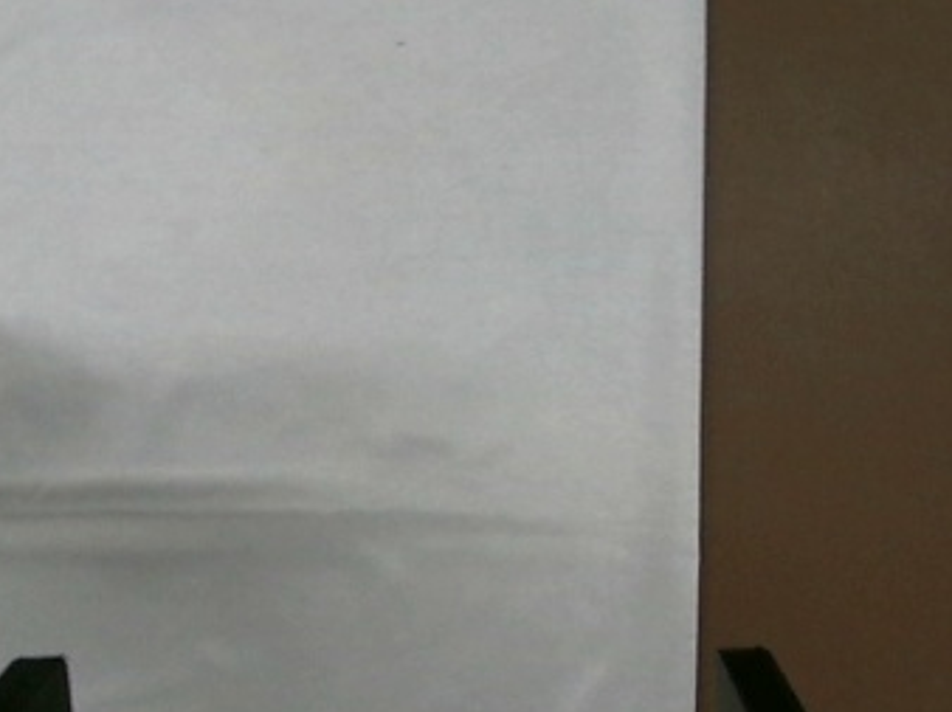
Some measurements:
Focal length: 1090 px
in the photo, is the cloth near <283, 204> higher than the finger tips yes
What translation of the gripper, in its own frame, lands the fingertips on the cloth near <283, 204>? left 3.2 inches, then up 1.9 inches, then forward 16.4 inches
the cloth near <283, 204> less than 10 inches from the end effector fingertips no
